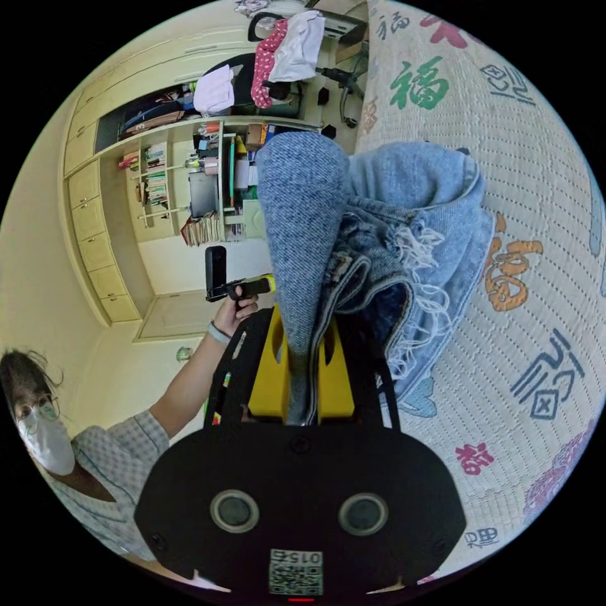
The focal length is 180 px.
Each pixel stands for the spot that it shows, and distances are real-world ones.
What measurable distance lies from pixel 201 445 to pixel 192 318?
2.066 m

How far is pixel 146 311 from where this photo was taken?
1.732 meters

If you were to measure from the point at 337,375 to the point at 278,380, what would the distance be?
0.025 metres

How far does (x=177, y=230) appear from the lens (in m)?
1.564

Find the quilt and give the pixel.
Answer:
[536, 221]

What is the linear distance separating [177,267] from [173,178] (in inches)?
41.27

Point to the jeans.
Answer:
(303, 207)

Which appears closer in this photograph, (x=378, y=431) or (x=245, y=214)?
(x=378, y=431)

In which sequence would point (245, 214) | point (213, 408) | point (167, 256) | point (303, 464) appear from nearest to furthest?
point (303, 464)
point (213, 408)
point (245, 214)
point (167, 256)

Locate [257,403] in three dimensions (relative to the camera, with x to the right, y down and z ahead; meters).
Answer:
(-0.018, 0.037, 0.061)

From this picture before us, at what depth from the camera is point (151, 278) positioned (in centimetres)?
180.1

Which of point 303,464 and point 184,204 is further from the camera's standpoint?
point 184,204

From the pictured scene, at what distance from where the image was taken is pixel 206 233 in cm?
135.8

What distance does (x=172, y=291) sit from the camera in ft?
6.589

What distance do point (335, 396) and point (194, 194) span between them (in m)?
1.938

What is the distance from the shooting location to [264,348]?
0.083m

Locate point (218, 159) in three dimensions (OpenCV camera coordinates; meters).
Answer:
(-0.685, -1.164, 1.021)

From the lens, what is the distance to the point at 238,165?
1.207 m

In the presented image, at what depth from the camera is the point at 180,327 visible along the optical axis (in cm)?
159.5
